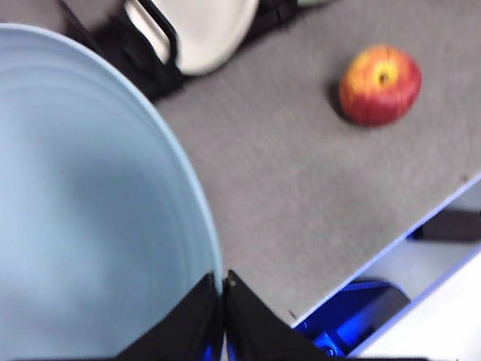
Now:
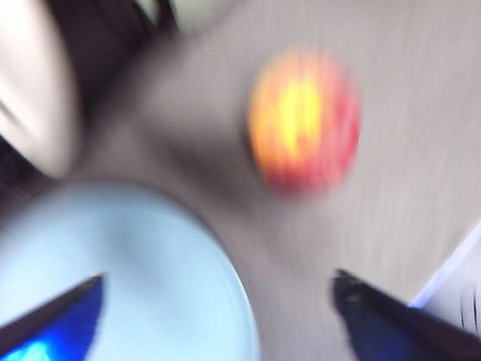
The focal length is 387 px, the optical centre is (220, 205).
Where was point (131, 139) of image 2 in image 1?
[242, 72]
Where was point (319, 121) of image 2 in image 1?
[399, 68]
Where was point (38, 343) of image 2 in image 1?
on the gripper
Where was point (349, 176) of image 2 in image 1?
[399, 123]
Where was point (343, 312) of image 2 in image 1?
on the gripper
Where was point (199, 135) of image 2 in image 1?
[294, 78]
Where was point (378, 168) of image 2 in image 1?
[420, 121]
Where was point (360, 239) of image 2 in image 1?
[401, 166]
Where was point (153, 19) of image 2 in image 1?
out of view
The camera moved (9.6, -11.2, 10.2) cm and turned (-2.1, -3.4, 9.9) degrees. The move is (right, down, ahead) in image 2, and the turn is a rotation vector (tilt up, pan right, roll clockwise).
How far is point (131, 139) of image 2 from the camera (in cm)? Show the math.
In image 1: (242, 72)
Lens distortion: small
Corrected for the turn = (242, 72) rotated by (2.1, 3.4, -9.9) degrees = (241, 52)
Shift in x = 241 - 131 = 110 px
Pixels from centre = 241 - 220 = 21 px
Depth = (focal length × move right - pixels from centre × move ahead) / shift = (387 × 9.6 - 21 × 10.2) / 110 = (3715.2 - 214.2) / 110 = 3501 / 110 = 31.8 cm
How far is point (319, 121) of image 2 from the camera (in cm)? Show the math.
In image 1: (399, 68)
Lens distortion: small
Corrected for the turn = (399, 68) rotated by (2.1, 3.4, -9.9) degrees = (402, 15)
Shift in y = 15 - 121 = -106 px
Pixels from centre = 15 - 205 = -190 px
Depth = (focal length × move down - pixels from centre × move ahead) / shift = (387 × (-11.2) - (-190) × 10.2) / (-106) = (-4334.4 - (-1938)) / (-106) = -2396.4 / (-106) = 22.6 cm
